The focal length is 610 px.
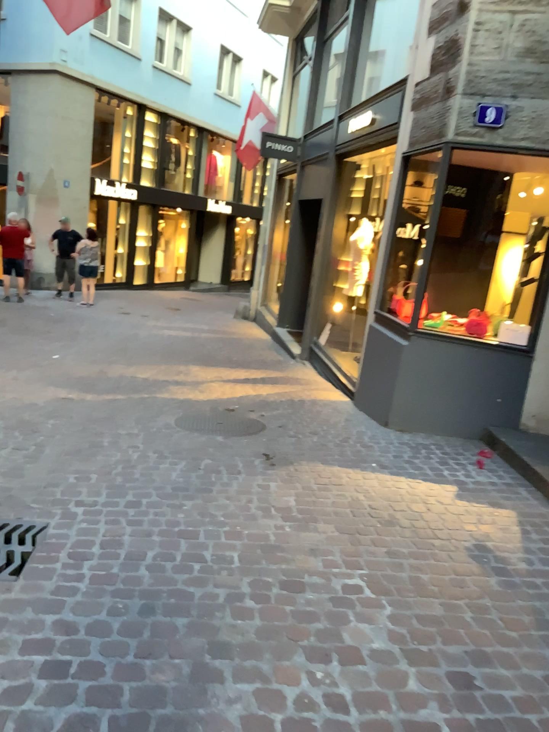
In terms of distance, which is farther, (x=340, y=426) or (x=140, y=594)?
(x=340, y=426)

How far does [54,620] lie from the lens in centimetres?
198

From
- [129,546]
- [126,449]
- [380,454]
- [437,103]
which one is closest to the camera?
[129,546]

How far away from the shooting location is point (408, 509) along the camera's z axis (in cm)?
325

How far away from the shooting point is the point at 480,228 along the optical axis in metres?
4.59

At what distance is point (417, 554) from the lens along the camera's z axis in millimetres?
2715

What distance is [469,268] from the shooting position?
185 inches

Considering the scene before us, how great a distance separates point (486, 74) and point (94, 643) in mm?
4428

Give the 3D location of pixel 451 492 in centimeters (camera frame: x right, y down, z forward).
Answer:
(104, 78, 357)

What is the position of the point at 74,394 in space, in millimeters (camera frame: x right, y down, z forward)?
(-1614, 297, 4945)

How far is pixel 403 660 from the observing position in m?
1.95

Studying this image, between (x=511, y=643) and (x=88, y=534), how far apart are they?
5.59 ft

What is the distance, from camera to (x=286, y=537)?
2756 mm

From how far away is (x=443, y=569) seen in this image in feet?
8.55

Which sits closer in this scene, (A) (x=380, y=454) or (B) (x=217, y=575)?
(B) (x=217, y=575)

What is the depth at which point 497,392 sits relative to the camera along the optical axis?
469 centimetres

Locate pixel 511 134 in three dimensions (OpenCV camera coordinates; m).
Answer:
(1.69, -1.59, 4.33)

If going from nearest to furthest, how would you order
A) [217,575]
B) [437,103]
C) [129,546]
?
[217,575]
[129,546]
[437,103]

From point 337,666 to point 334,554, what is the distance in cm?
76

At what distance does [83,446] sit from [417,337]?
2.68m

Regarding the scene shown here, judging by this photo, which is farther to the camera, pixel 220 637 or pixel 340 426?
pixel 340 426

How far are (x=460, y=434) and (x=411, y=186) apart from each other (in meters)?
2.04

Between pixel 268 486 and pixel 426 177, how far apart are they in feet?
9.12
